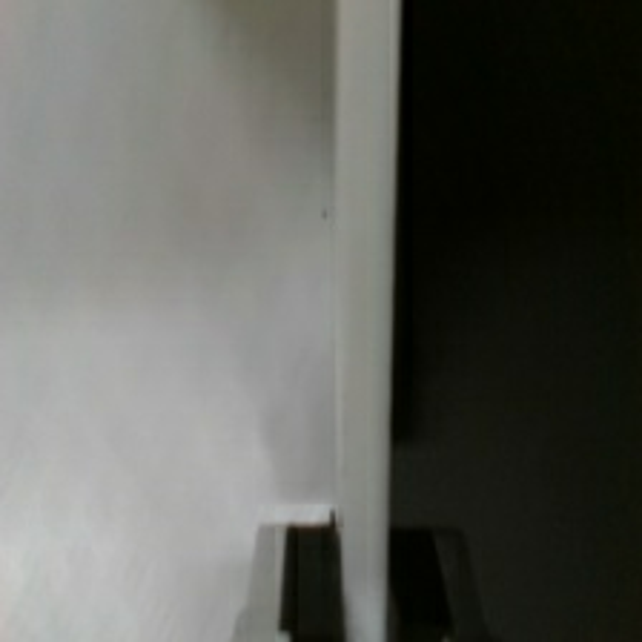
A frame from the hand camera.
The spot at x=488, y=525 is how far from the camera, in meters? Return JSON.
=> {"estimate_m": 0.109}
